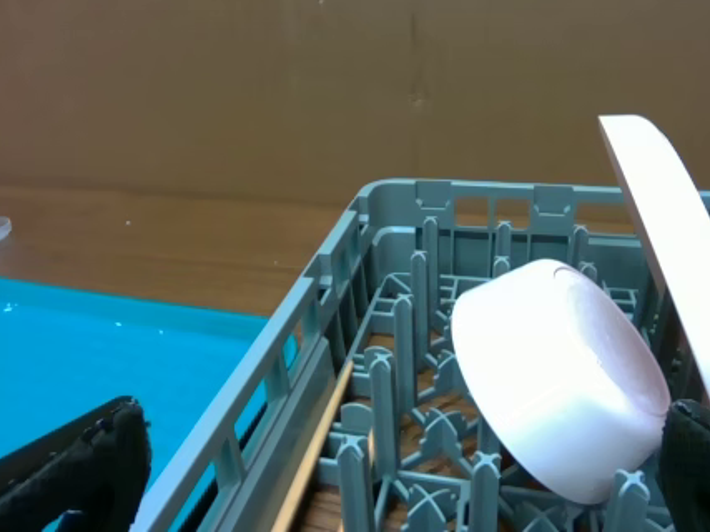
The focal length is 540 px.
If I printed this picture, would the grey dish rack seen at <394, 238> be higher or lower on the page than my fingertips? higher
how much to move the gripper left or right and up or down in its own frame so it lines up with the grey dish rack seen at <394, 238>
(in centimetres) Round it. 1 left, 12 down
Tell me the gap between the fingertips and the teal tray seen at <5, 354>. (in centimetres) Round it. 44
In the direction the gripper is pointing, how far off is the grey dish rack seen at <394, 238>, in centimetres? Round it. 34
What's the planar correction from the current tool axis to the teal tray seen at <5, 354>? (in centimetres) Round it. 31 left, 19 down
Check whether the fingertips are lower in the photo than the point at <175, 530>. no
